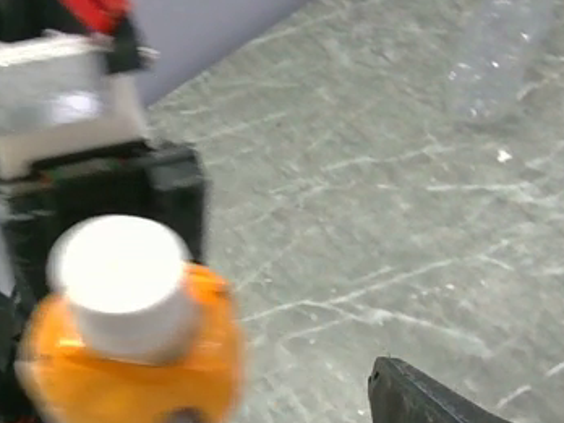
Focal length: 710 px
Say the depth of the orange bottle.
[1] 18.1 cm
[2] 29.2 cm
[3] 6.9 cm
[4] 11.2 cm
Answer: [1] 18.1 cm
What would you say the width of the white cap at (x=119, y=256) is?
[1] 1.7 cm
[2] 0.9 cm
[3] 5.9 cm
[4] 3.2 cm
Answer: [4] 3.2 cm
The white cap at (x=119, y=256) — depth?
[1] 5.6 cm
[2] 17.1 cm
[3] 9.8 cm
[4] 3.2 cm
Answer: [2] 17.1 cm
